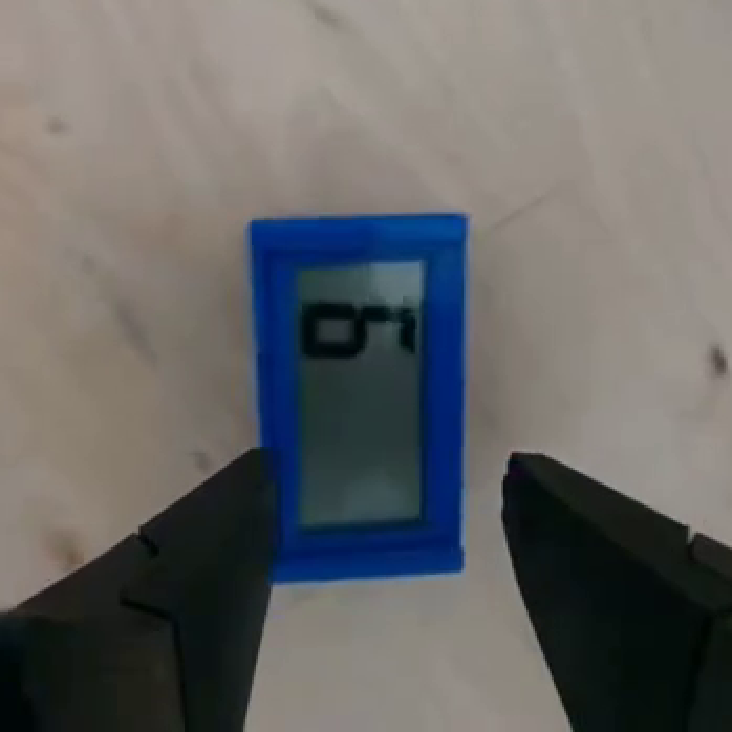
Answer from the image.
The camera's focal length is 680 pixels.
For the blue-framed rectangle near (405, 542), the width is 4 cm.
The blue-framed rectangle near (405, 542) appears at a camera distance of 12 cm.
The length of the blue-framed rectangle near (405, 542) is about 6 cm.
